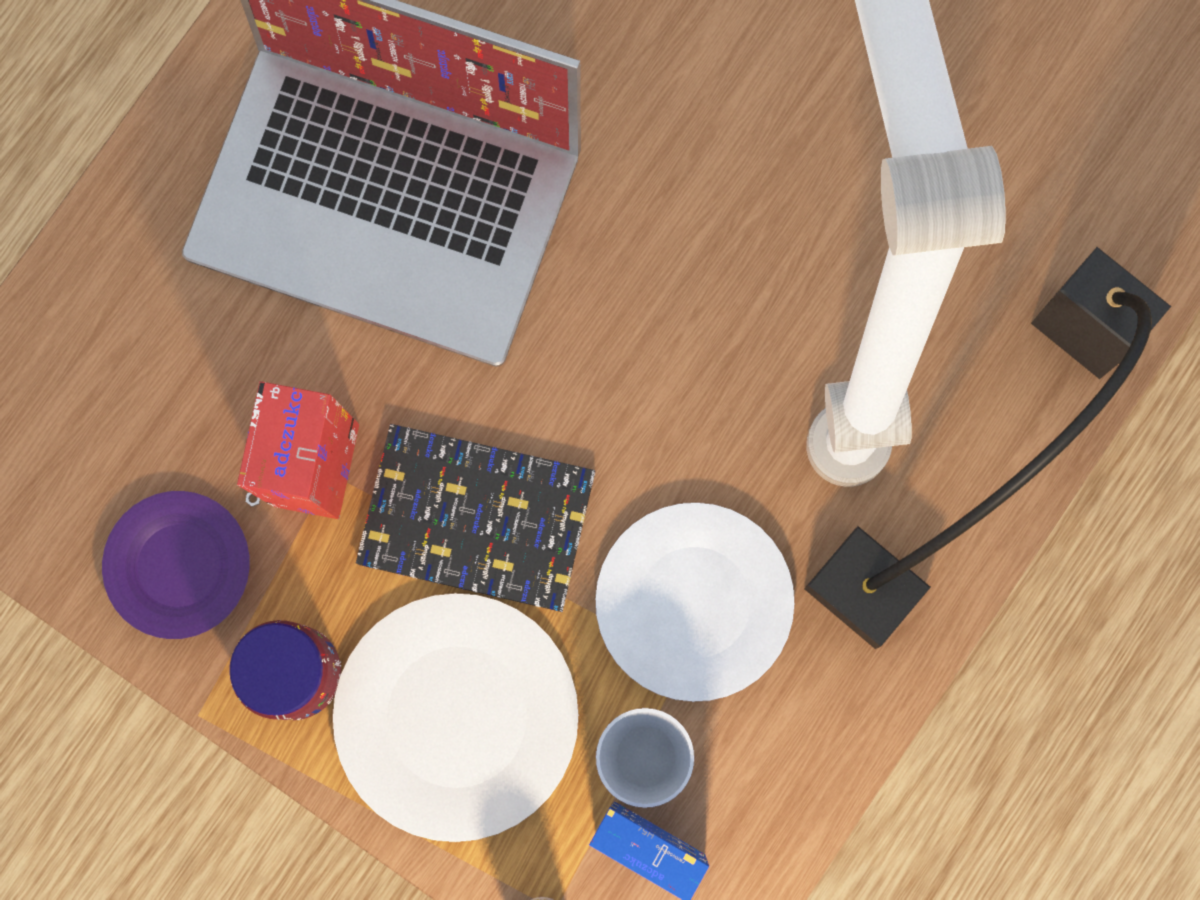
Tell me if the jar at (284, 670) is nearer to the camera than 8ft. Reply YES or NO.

YES.

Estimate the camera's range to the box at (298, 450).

5.9ft.

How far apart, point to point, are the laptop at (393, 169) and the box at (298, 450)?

1.1ft.

